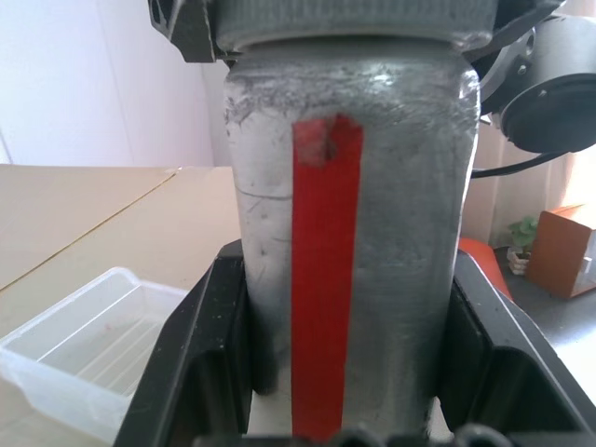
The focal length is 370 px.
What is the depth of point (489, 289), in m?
0.07
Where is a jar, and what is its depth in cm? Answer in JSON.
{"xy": [326, 280], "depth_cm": 5.9}
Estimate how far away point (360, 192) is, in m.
0.06
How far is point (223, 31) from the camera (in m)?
0.06
